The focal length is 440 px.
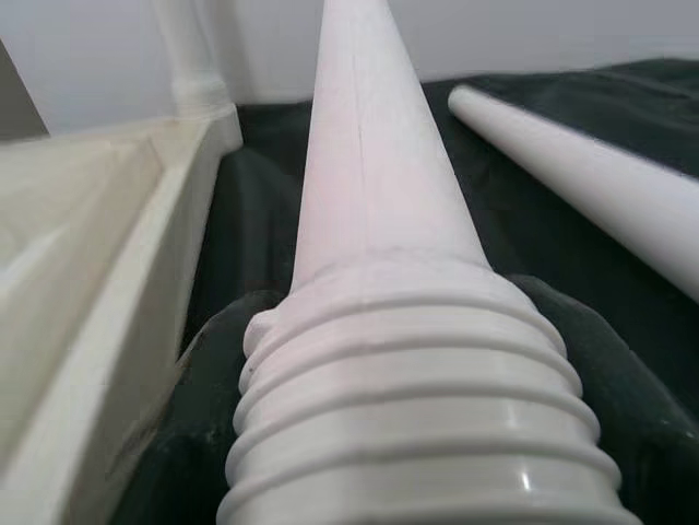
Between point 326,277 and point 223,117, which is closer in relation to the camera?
point 326,277

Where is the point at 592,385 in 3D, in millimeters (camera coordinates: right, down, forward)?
(36, 19, 64)

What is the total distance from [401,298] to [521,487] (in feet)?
0.09

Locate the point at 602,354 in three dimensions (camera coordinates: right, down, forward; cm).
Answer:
(3.7, 1.4, 6.5)

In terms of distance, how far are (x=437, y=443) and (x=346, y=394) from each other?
0.042ft

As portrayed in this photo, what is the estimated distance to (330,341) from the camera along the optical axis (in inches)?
2.38

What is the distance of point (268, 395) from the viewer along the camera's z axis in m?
0.06

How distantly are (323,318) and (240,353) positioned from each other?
0.056 ft

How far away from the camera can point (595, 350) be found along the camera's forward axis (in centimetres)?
6.5

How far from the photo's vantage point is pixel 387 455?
0.05m

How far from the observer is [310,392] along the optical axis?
60 mm

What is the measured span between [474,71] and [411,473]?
0.51m

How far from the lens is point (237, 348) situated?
0.228 ft

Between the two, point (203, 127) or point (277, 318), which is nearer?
point (277, 318)

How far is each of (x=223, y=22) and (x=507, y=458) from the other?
51.5 centimetres

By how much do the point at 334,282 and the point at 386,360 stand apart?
0.01m

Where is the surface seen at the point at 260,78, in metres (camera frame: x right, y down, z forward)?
(-0.099, -0.199, 0.487)

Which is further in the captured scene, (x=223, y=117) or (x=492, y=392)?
(x=223, y=117)

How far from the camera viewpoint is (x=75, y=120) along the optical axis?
19.92 inches

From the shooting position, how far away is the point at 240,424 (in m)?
0.06

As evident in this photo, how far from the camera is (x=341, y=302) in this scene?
0.06m
